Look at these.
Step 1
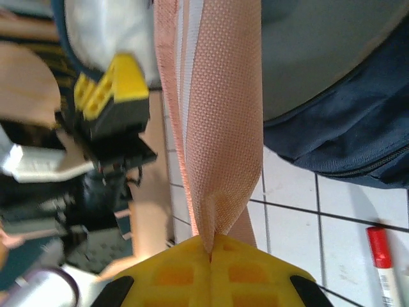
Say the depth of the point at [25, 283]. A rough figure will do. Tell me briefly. Close to 0.32 m.
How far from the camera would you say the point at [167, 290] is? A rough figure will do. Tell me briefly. Somewhere near 0.06 m.
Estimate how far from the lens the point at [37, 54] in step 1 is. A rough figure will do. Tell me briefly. Looks like 0.68 m.
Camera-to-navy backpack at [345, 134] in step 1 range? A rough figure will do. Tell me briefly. Depth: 0.17 m.
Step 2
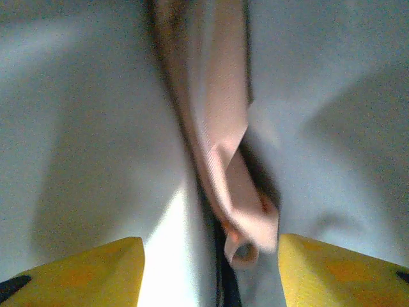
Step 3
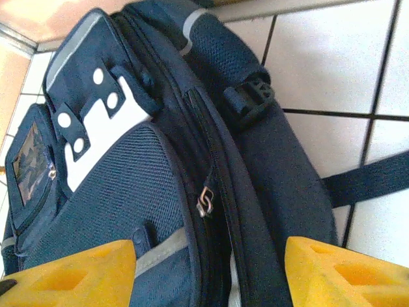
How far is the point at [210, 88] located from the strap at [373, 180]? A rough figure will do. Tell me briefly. Just about 0.14 m.
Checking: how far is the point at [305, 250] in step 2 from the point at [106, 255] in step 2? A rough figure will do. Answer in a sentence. It comes to 0.06 m.
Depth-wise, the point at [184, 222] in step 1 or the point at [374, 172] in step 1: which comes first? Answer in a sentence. The point at [374, 172] in step 1 is closer.
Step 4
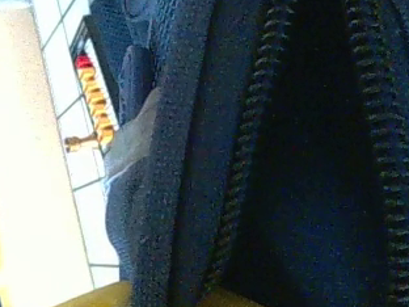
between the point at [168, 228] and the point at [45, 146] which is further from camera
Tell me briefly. The point at [45, 146], by depth.
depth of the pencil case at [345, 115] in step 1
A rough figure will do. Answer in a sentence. I'd estimate 0.16 m.
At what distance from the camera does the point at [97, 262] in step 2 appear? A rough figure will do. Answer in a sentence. It's roughly 0.07 m from the lens.
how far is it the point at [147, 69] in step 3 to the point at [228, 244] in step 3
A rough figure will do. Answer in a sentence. They're about 0.15 m apart.
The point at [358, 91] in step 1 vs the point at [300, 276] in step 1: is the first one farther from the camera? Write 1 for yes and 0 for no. 1
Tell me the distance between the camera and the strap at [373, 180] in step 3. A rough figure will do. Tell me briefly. Maybe 0.18 m.
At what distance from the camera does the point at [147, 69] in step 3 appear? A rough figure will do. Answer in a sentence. The point at [147, 69] in step 3 sits about 0.21 m away.
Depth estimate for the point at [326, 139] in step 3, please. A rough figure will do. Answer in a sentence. Its depth is about 0.20 m.
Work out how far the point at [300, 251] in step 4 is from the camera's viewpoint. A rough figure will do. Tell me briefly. 0.09 m or so.
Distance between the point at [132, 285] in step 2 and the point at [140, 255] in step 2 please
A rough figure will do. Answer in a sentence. I'd say 0.01 m.
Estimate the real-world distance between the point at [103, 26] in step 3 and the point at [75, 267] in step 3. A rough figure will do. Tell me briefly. About 0.25 m, straight-line.
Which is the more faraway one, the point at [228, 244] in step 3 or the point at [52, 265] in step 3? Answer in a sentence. The point at [228, 244] in step 3 is more distant.
